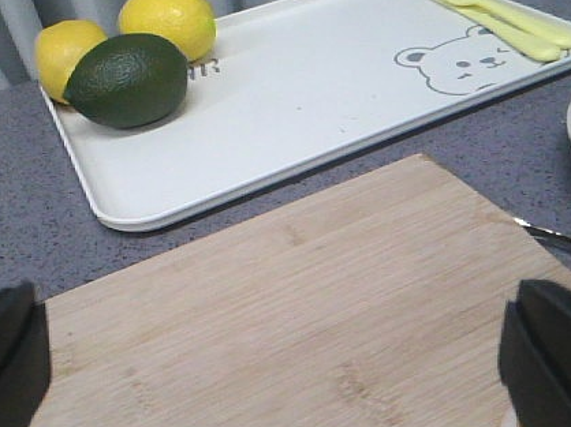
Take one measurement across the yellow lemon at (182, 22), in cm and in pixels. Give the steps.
Actual size ≈ 7.4 cm
Edges: (129, 0), (215, 36)
Size in pixels = √((215 − 129)² + (36 − 0)²) = 93 px
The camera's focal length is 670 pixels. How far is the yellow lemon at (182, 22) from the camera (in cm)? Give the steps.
Distance = focal length × actual size / size in pixels = 670 × 7.4 / 93 = 53.3 cm
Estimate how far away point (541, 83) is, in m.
0.47
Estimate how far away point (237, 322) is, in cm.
29.8
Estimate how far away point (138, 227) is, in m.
0.38
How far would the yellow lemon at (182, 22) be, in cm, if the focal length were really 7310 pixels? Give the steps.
Distance = focal length × actual size / size in pixels = 7310 × 7.4 / 93 = 581.7 cm
